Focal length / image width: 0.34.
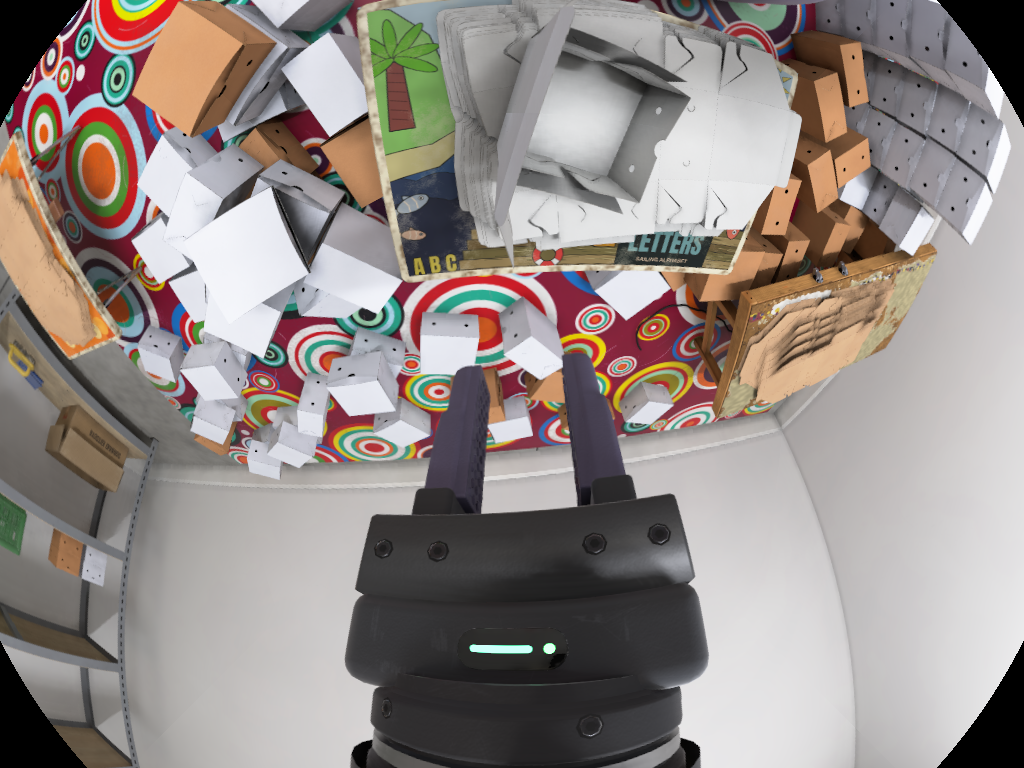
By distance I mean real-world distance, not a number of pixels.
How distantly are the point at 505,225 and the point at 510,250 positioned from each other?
21 mm

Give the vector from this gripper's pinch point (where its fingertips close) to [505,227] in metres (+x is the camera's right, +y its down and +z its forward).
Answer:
(-0.009, -0.103, 0.087)

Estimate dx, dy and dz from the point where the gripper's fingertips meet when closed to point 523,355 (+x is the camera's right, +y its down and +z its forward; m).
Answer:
(0.018, -0.053, 0.546)

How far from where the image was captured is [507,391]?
3.184 feet

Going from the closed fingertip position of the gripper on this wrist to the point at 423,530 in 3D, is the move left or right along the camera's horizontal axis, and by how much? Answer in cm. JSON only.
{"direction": "left", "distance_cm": 2.4}

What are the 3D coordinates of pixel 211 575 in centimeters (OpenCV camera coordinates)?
(-126.2, 80.4, 89.5)

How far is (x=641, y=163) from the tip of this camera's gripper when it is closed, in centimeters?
27.4

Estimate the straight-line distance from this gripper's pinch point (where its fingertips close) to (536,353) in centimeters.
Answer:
55.0

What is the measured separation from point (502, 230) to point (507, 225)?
0.050 meters

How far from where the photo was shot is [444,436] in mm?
101

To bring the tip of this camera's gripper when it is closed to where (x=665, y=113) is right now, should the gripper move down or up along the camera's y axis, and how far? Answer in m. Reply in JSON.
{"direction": "up", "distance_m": 0.241}

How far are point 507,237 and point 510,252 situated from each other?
0.042ft

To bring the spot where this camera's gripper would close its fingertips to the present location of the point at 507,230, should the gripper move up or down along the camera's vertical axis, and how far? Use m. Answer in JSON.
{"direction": "up", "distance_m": 0.107}

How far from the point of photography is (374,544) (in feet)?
0.219

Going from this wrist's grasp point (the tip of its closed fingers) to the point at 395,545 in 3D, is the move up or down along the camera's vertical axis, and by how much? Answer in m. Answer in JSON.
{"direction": "down", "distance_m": 0.038}

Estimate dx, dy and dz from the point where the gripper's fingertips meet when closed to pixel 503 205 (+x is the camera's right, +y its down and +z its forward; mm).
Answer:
(-9, -82, 19)

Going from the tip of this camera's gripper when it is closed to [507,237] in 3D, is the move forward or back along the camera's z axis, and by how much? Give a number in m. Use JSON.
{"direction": "forward", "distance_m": 0.094}

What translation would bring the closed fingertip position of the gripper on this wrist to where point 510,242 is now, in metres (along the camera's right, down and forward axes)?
(-0.006, -0.104, 0.116)

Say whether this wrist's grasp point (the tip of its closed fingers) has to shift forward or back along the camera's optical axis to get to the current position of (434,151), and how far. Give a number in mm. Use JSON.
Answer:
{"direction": "forward", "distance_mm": 164}

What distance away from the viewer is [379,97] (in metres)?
0.236
